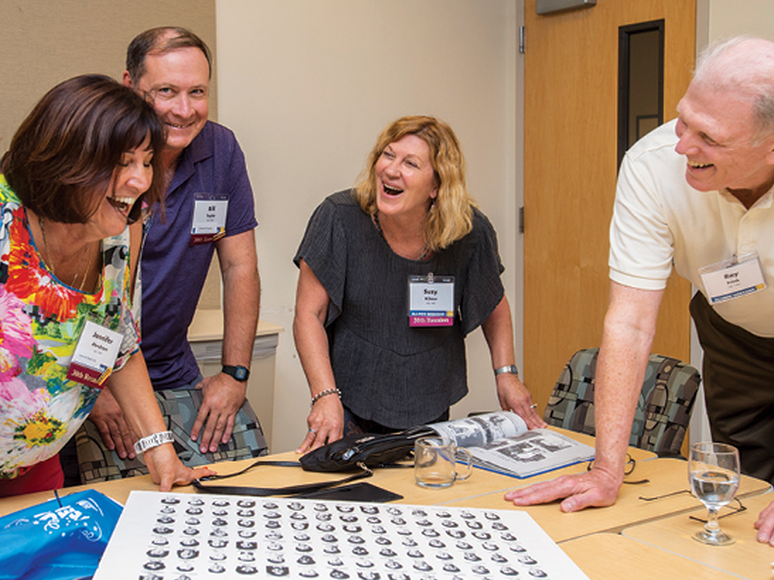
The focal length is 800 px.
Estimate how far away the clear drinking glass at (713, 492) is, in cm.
129.2
